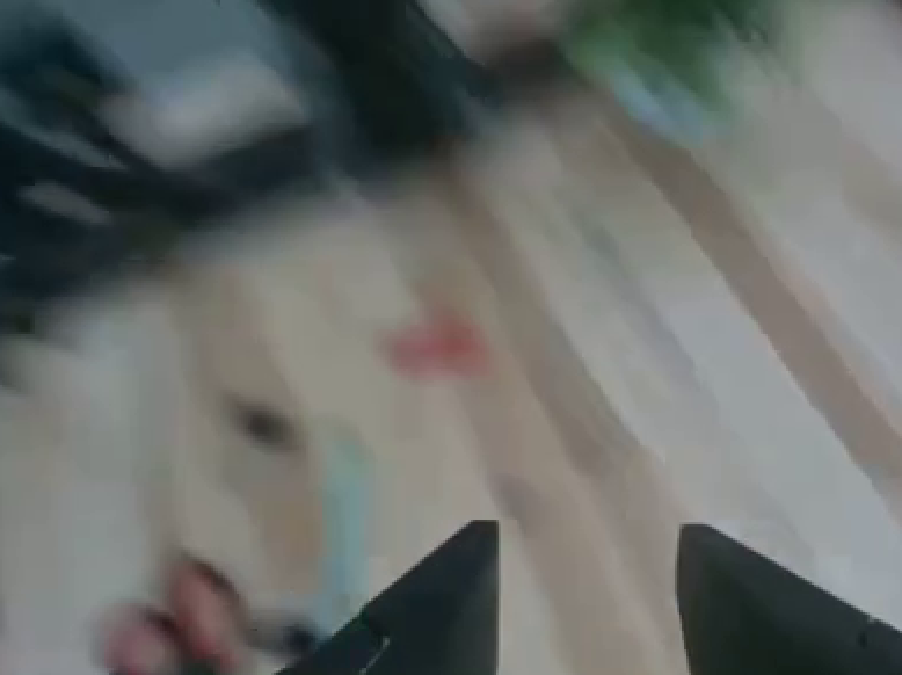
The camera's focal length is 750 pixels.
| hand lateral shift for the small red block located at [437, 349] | Left 0.062 m. |
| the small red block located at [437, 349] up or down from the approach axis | Down. |
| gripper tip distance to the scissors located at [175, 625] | 0.368 m. |
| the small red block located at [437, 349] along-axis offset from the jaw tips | 0.354 m. |
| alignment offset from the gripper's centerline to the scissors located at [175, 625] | Left 0.198 m and down 0.190 m. |
